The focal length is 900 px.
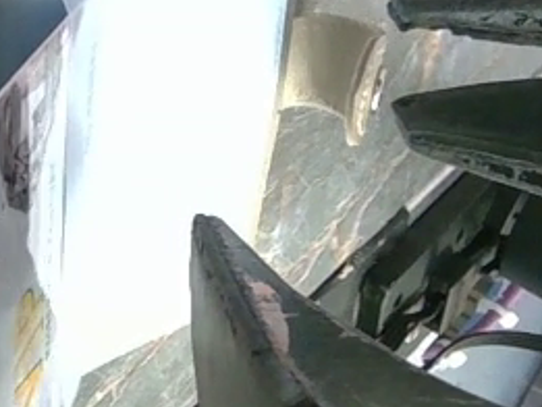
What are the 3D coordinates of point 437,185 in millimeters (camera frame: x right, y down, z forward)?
(57, -7, 336)

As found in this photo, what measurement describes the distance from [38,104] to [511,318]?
36.6 centimetres

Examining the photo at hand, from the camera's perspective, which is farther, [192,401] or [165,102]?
[192,401]

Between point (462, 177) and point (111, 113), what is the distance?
8.65 inches

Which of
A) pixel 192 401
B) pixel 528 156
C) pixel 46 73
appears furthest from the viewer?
pixel 192 401

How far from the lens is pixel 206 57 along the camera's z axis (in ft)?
0.55

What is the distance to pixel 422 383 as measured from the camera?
0.287ft

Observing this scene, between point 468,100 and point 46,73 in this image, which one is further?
point 468,100

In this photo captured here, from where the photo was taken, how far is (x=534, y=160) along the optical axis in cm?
14.2

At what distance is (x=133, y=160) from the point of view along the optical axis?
0.17 m

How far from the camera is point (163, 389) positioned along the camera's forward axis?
240 millimetres

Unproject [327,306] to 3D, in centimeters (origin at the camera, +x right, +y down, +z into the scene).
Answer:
(1.7, 3.3, 30.5)

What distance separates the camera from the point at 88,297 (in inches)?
6.76

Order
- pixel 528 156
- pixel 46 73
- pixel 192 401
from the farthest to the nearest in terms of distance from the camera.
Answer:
pixel 192 401
pixel 528 156
pixel 46 73

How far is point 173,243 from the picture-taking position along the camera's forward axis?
0.630ft

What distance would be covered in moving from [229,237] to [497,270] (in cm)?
27.0

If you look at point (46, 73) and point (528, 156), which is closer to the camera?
point (46, 73)

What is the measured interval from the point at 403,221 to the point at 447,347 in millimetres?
113

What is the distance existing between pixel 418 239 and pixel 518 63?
0.244 ft

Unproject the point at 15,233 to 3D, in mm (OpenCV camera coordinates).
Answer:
(-35, 4, 120)

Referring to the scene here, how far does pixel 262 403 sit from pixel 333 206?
18.3 cm

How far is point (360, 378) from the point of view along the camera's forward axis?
8.6cm

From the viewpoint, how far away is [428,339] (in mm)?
392
